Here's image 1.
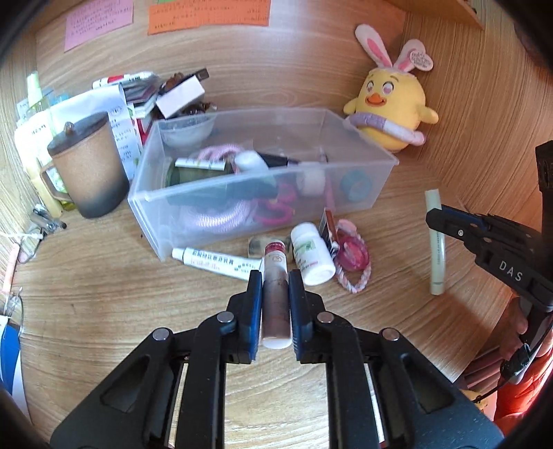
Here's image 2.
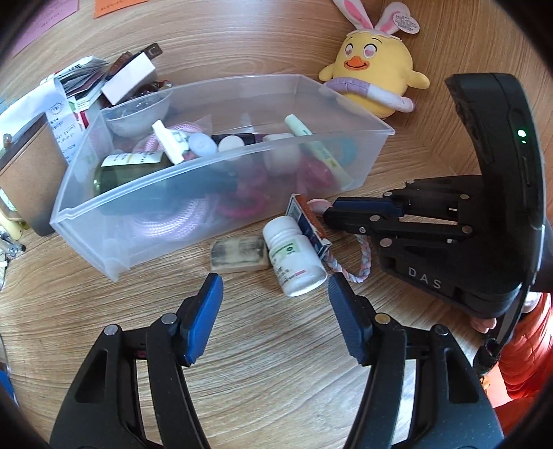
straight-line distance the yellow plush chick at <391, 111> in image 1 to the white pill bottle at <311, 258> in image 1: 12.4 inches.
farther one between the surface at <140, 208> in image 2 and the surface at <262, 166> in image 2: The surface at <262, 166> in image 2.
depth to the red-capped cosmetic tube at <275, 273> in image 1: 4.6 inches.
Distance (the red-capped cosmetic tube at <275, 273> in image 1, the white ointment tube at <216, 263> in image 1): 2.8 inches.
